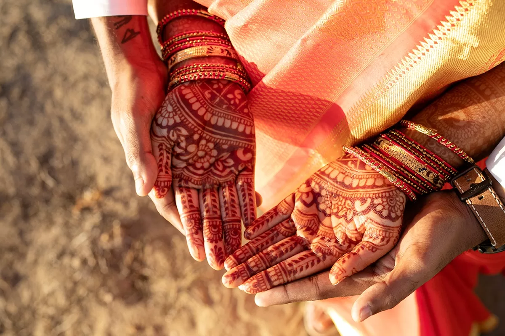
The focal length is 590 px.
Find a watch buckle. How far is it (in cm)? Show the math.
Location: (474, 188)
Opposite edges: (454, 191), (490, 178)
Size in the image = √((490 − 454)² + (191 − 178)²) = 38 px
True size ≈ 2.8 cm
Distance = focal length × true size / size in the image = 590 × 2.8 / 38 = 43.5 cm
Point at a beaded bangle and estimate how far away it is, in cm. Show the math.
Location: (212, 76)
Opposite edges: (172, 80), (245, 80)
Size in the image = 245 − 172 = 73 px
True size ≈ 6.4 cm
Distance = focal length × true size / size in the image = 590 × 6.4 / 73 = 51.7 cm
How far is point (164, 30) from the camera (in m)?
0.542
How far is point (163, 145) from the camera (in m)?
0.489
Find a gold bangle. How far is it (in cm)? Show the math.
Location: (201, 53)
Opposite edges: (166, 61), (234, 49)
Size in the image = √((234 − 166)² + (61 − 49)²) = 69 px
True size ≈ 6.0 cm
Distance = focal length × true size / size in the image = 590 × 6.0 / 69 = 51.3 cm
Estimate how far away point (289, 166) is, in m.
0.537
